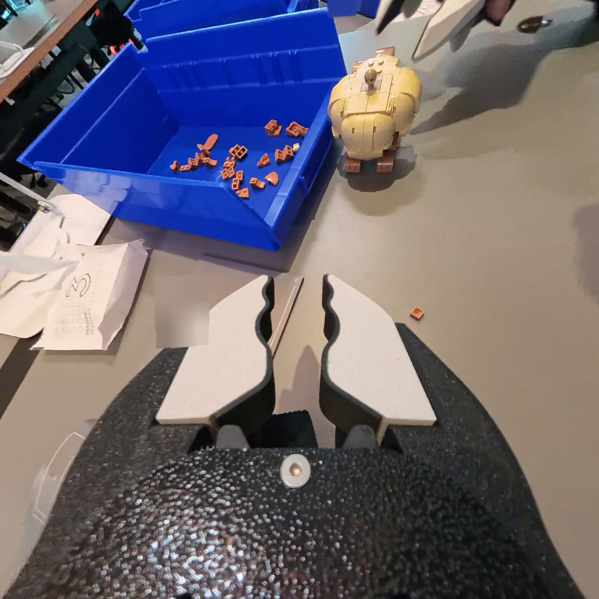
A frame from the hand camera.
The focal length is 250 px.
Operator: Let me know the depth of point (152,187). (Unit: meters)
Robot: Somewhere near 0.204 m.
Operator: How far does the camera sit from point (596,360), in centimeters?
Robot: Its depth is about 16.3 cm.
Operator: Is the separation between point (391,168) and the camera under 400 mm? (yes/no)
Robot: Yes.
